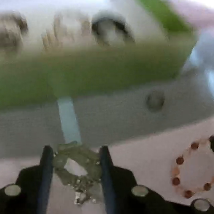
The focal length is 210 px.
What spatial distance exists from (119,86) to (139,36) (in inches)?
4.49

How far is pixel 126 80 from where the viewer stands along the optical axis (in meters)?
0.218

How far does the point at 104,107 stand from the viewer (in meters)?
0.214

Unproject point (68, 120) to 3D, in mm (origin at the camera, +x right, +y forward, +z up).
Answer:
(-37, 197, -13)

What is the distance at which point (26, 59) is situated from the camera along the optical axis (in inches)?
5.61

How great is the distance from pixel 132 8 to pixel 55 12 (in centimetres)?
12.1

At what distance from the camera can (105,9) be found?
0.319 meters

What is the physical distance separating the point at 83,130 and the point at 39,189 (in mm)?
116

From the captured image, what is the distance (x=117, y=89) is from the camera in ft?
0.743

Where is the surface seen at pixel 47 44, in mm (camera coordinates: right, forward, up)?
(-73, 245, 78)

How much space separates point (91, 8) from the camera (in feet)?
1.026

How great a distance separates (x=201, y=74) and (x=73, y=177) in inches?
9.43

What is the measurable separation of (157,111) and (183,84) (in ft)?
0.210

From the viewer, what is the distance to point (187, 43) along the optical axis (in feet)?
0.663

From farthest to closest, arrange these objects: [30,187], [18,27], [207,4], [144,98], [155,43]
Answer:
[207,4] > [18,27] > [144,98] > [155,43] > [30,187]

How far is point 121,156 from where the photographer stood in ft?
0.618

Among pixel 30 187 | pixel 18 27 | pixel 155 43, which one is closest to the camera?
pixel 30 187

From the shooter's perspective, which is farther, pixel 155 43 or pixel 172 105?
pixel 172 105

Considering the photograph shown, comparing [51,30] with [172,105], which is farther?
[51,30]

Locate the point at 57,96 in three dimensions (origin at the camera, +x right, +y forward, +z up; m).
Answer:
(-0.048, 0.198, 0.010)

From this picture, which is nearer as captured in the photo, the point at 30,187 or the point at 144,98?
the point at 30,187

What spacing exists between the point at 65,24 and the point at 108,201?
0.255m

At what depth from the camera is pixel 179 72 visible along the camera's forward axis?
0.248m
